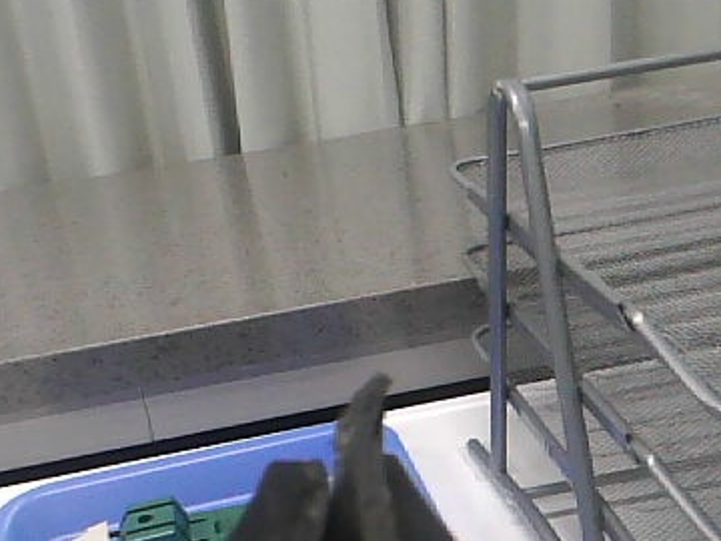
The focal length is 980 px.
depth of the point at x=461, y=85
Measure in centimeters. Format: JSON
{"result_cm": 123.3}
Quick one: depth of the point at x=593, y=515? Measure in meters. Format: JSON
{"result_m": 0.451}
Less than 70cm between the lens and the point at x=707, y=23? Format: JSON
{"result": false}
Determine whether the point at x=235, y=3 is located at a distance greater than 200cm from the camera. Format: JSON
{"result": false}
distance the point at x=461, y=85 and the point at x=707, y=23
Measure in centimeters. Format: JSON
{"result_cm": 31.9}
